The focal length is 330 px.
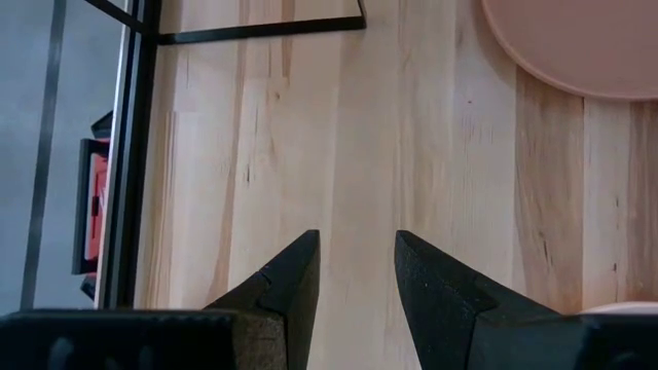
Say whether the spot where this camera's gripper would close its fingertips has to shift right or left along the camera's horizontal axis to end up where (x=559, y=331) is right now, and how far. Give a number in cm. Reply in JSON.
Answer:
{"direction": "right", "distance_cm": 1.8}

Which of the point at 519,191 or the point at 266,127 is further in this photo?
the point at 266,127

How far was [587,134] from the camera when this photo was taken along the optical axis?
0.23 m

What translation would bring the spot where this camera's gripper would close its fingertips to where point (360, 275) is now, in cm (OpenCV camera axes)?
(1.3, 5.0, 15.1)

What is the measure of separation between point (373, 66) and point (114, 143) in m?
0.24

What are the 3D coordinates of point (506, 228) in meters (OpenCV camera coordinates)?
(0.126, 0.029, 0.239)

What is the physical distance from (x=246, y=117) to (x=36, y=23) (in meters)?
1.88

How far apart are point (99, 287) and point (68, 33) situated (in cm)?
168.7

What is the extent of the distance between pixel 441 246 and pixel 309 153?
0.13 meters

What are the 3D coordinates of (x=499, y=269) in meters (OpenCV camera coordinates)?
(0.121, 0.059, 0.238)

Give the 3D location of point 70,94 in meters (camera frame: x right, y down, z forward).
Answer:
(-1.131, -0.407, 1.428)

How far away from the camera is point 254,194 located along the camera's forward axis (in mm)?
287

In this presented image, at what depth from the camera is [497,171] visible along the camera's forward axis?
0.799 ft

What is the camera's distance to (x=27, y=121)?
1473 millimetres

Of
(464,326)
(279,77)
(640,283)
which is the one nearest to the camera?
(464,326)

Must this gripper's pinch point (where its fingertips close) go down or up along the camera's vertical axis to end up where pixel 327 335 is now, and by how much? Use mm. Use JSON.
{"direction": "down", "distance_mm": 98}

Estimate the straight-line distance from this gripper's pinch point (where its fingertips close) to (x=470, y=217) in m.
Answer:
0.16

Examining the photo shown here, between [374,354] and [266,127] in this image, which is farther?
[266,127]

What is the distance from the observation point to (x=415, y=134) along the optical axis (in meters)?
0.26

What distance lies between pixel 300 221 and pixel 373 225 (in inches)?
2.36

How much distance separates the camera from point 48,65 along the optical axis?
1.47 meters

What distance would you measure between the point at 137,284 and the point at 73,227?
4.577ft

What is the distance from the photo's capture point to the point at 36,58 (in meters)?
1.49

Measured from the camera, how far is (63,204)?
1.39m

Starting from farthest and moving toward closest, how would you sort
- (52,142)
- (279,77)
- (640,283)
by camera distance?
(52,142), (279,77), (640,283)

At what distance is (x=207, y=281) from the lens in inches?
11.45

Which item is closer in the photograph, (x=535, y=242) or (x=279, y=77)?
(x=535, y=242)
